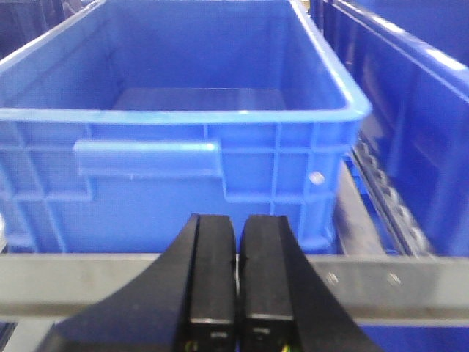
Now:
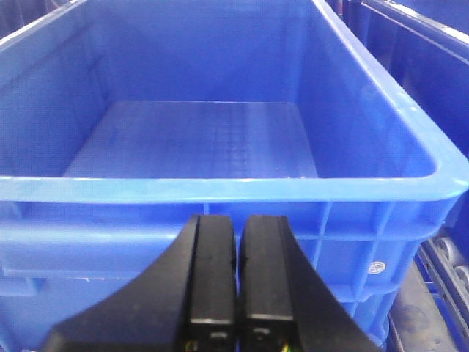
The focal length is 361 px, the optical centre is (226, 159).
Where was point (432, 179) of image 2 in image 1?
[342, 110]
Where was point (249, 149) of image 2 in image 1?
hidden
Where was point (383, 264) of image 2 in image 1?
[322, 176]
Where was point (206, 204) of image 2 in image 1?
[205, 125]
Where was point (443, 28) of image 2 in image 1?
[389, 23]
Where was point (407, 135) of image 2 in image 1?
[338, 91]
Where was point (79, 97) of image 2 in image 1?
[100, 82]
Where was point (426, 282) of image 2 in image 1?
[369, 213]
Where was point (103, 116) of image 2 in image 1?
[118, 100]
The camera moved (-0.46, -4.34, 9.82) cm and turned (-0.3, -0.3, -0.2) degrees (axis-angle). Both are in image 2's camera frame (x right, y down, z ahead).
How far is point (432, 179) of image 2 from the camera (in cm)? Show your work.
Same point in image 1: (342, 110)
Lens distortion: small
Without the rotation = (342, 110) rotated by (0.3, 0.3, 0.2) degrees = (344, 108)
Parallax in x = 344 − 432 = -88 px
Pixels from centre = 344 − 226 = 118 px
Depth = (focal length × move right − pixels from centre × move ahead) / parallax = (361 × (-0.46) − 118 × 9.82) / (-88) = (-166.06 − 1158.76) / (-88) = -1324.82 / (-88) = 15.1 cm
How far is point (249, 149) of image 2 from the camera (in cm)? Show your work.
Same point in image 1: hidden, so can't triangulate
Estimated depth ≈ 46.2 cm
